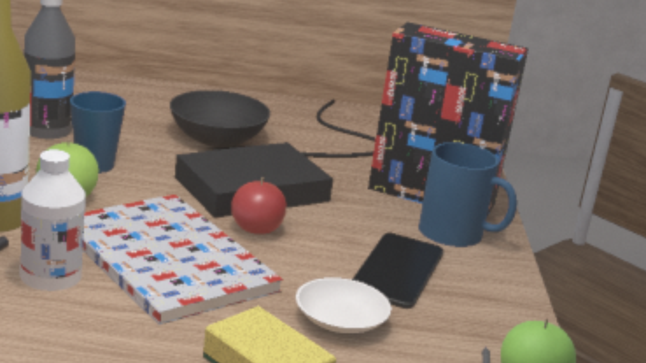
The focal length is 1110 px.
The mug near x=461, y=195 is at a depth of 4.5 ft.
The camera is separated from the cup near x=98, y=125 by 4.6 ft.
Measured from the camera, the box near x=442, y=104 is 4.7 ft away.
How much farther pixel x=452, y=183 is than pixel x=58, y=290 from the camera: 0.6 ft.
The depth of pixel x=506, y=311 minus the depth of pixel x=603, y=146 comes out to -3.7 ft.
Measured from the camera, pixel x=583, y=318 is 7.2 ft away.
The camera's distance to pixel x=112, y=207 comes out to 4.4 ft.
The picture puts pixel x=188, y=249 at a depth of 4.1 ft.
